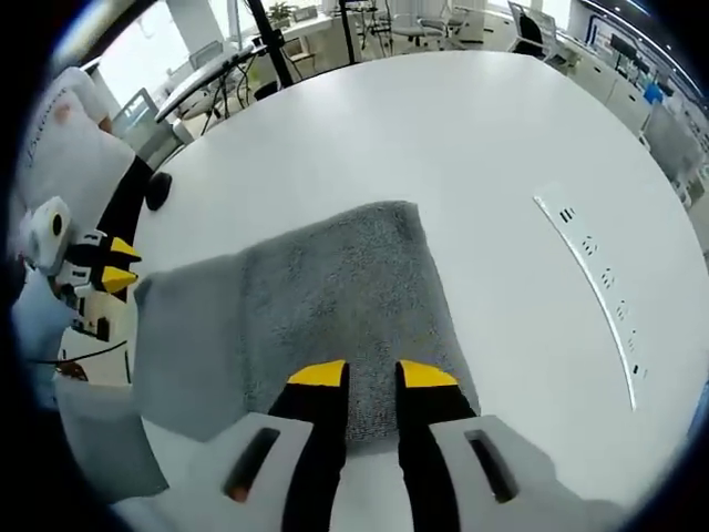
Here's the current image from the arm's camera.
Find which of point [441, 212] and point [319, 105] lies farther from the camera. point [319, 105]
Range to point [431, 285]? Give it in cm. 16.9
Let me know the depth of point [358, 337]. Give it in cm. 15.8
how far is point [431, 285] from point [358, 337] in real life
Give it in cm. 6.6
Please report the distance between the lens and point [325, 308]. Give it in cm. 16.9
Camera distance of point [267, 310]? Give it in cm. 17.7
